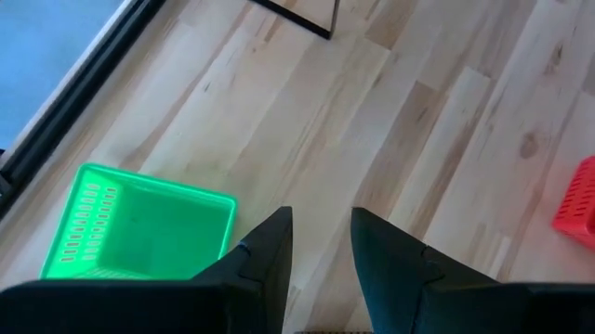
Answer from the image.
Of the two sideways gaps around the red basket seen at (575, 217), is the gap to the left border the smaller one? no
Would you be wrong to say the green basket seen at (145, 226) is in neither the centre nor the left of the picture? yes
